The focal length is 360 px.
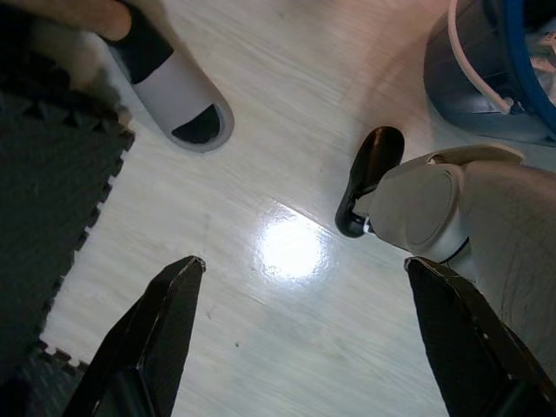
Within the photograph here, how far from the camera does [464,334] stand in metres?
0.08

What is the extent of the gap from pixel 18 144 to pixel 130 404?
420 millimetres

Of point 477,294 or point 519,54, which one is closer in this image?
point 477,294

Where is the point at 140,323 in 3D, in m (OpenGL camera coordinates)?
(-0.030, -0.025, -0.077)

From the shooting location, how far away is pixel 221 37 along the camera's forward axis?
548 mm

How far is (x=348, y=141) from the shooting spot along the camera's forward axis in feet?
1.90

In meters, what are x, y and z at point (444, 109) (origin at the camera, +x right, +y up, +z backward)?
(0.242, 0.147, -0.523)

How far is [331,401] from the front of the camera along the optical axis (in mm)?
683

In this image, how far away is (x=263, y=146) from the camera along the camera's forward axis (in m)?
0.58

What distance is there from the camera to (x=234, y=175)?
0.60m

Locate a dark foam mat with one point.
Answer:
(43, 217)

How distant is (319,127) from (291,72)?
0.10 meters

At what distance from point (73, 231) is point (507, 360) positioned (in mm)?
648

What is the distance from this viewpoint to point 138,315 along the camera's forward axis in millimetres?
79

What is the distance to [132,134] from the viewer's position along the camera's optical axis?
0.59 meters

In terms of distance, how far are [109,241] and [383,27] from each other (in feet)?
1.87

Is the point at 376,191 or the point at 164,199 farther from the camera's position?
the point at 164,199

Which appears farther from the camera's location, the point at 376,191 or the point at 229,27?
the point at 229,27
